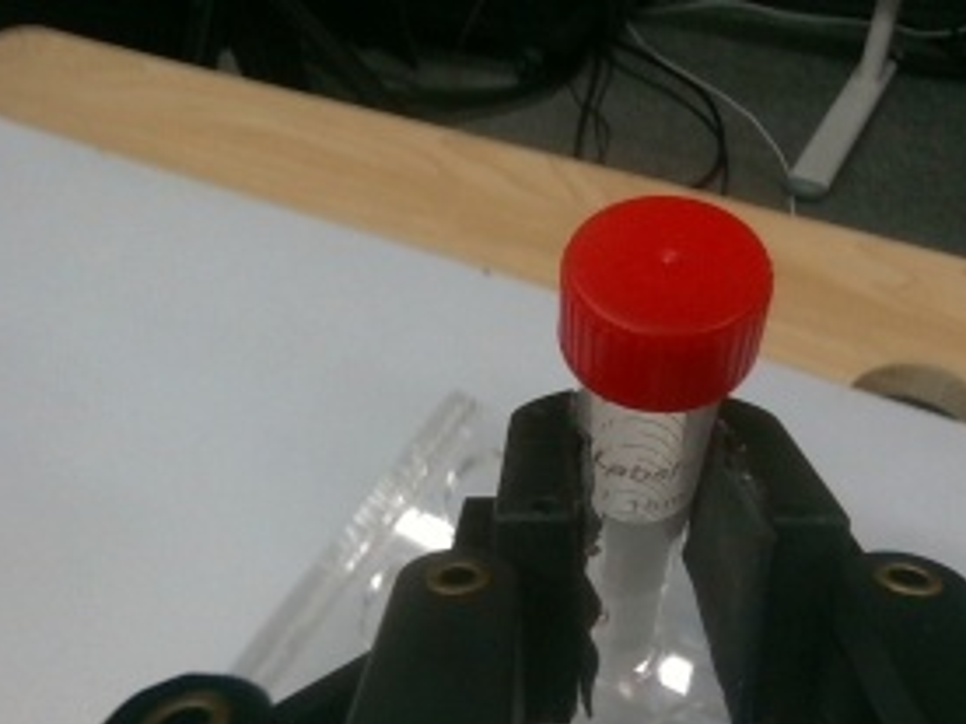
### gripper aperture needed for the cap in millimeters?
16 millimetres.

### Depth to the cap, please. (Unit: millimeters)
60 millimetres.

